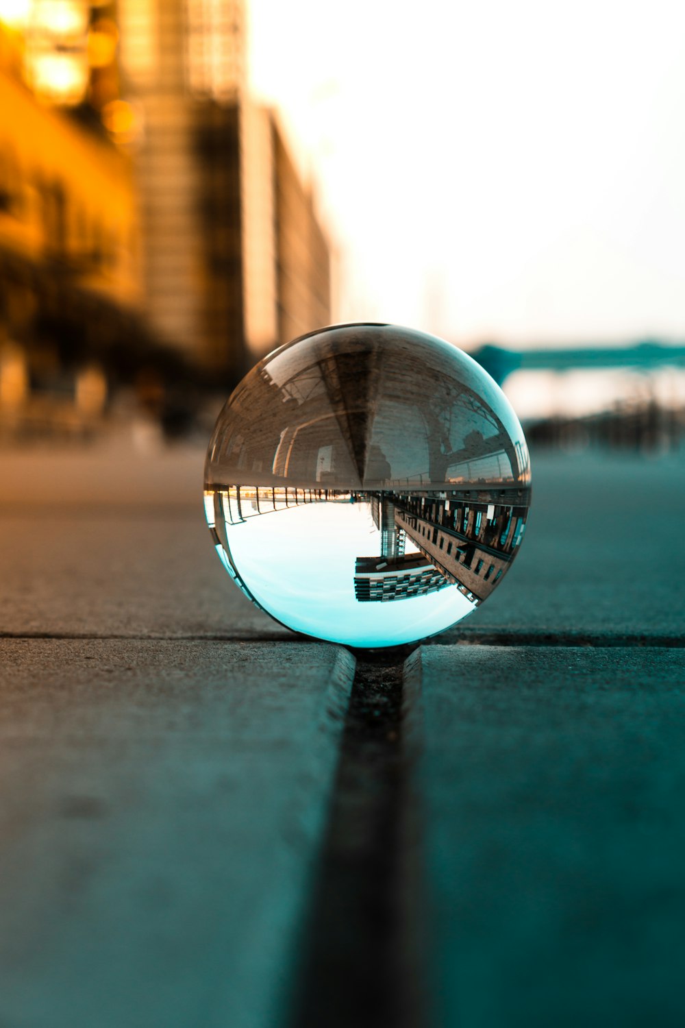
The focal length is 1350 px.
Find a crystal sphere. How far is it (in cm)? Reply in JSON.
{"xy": [368, 484], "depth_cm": 32.3}
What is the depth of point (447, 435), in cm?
33.0
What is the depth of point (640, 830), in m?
0.241
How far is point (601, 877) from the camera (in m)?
0.228
